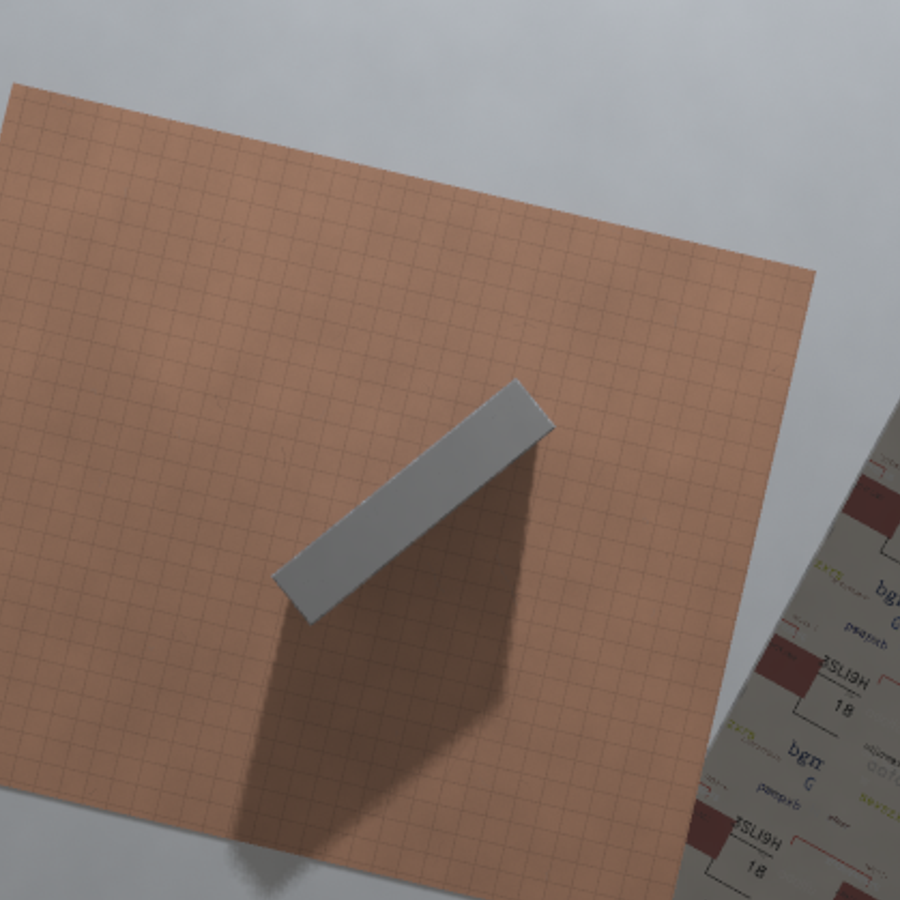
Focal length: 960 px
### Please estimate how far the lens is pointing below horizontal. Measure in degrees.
89 degrees

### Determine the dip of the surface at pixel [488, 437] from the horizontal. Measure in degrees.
0 degrees

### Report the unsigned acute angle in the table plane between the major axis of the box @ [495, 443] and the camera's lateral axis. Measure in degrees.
39 degrees

